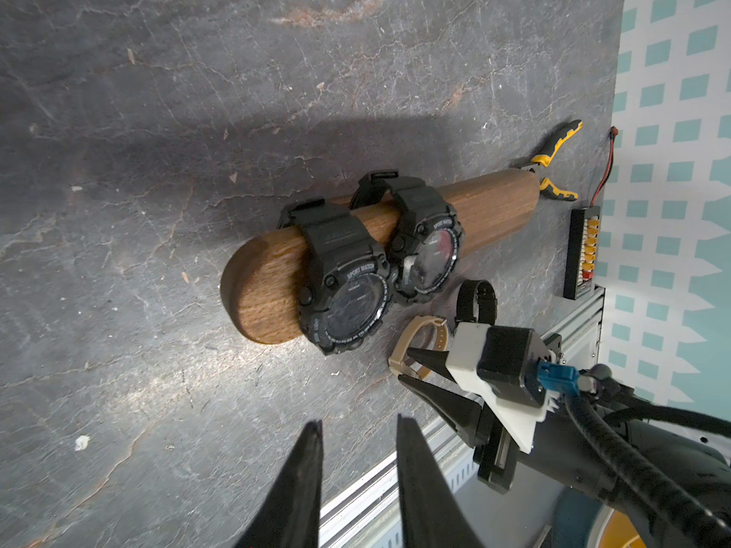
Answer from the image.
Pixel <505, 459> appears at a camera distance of 0.23 meters.
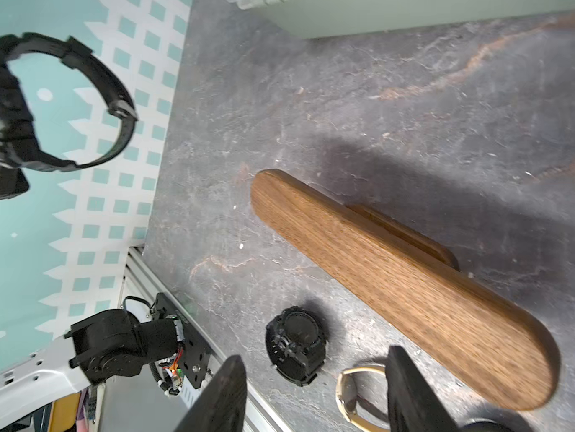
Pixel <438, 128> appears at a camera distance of 0.25 meters.
